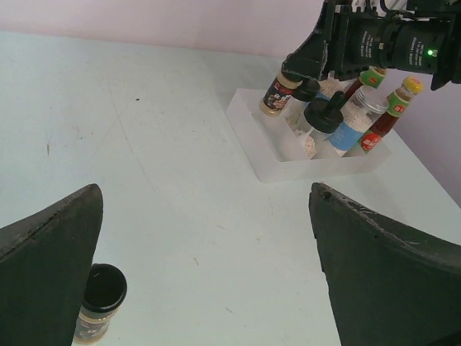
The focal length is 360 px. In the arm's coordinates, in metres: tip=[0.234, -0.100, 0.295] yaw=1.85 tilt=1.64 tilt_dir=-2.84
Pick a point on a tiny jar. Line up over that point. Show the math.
Tiny jar: pixel (99, 300)
Going straight down, the gripper lands: below the image
Error right in the image ≈ -0.024 m
Error up in the image ≈ 0.018 m
Image right, in the arm's axes = (cos(yaw), sin(yaw)) = (cos(1.85), sin(1.85)) = (-0.276, 0.961)
Image up, in the arm's axes = (-sin(yaw), cos(yaw)) = (-0.961, -0.276)
Move = error right × image right + error up × image up = -0.024 × (-0.276, 0.961) + 0.018 × (-0.961, -0.276) = (-0.011, -0.028) m
Goal = tip + move = (0.234, -0.100) + (-0.011, -0.028) = (0.223, -0.128) m
Distance to move = √((-0.011)² + (-0.028)²) = 0.030 m
Already lined up (within 0.02 m)? 0.030 ≥ 0.02, so no
